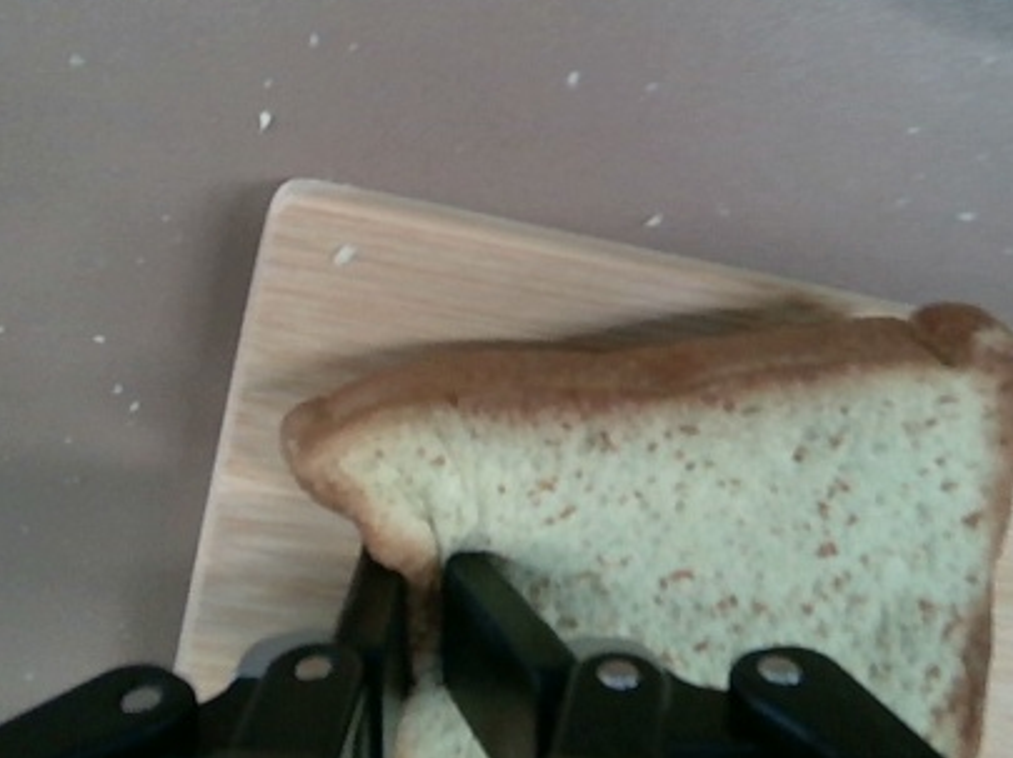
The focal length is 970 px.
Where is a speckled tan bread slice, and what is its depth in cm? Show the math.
Pixel: (701, 496)
Opposite edges: (280, 433), (1002, 542)
Span in the image = √((1002 − 280)² + (542 − 433)²) = 730 px
Actual span ≈ 12.0 cm
Distance = focal length × actual span / span in the image = 970 × 12.0 / 730 = 15.9 cm
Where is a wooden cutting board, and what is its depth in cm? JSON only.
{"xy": [291, 394], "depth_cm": 16.7}
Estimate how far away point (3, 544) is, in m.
0.174
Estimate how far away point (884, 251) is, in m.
0.194
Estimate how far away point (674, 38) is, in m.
0.177
